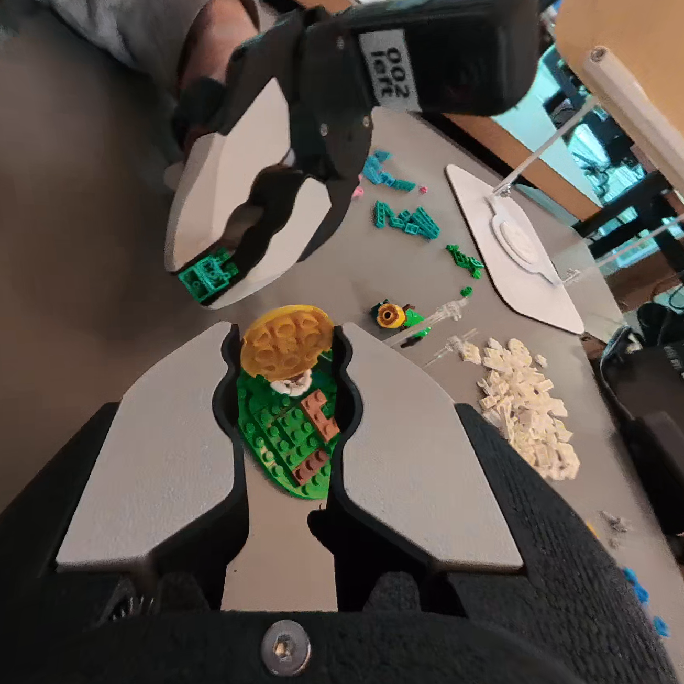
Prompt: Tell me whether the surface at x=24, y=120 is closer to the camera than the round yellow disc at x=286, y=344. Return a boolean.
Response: false

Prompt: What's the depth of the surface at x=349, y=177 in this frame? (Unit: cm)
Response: 23.3 centimetres

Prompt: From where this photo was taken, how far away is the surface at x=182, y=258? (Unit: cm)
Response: 16.0 centimetres

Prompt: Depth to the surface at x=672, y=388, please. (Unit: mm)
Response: 553 millimetres

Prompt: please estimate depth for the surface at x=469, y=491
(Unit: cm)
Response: 7.7 centimetres

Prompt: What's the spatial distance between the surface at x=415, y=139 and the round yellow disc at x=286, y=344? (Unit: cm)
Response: 49.0 centimetres

